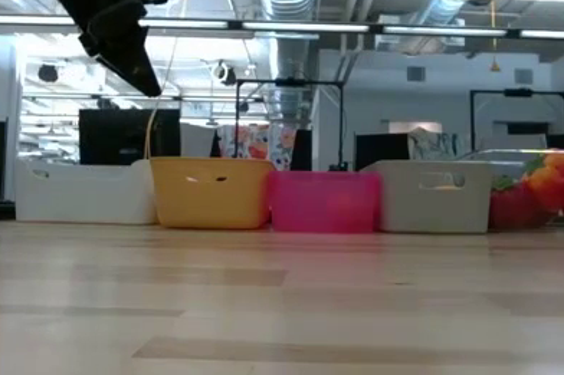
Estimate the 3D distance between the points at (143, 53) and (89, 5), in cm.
7.0
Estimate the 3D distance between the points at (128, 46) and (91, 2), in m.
0.056
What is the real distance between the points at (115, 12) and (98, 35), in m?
0.027
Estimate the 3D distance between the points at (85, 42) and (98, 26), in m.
0.148
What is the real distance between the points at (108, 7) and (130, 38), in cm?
5.0
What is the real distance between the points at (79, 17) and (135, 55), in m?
0.067
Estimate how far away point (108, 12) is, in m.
0.439
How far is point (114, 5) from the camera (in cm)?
44.1
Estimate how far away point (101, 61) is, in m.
0.548
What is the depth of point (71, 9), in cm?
49.4
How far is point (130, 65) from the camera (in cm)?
51.0
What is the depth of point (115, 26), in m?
0.443
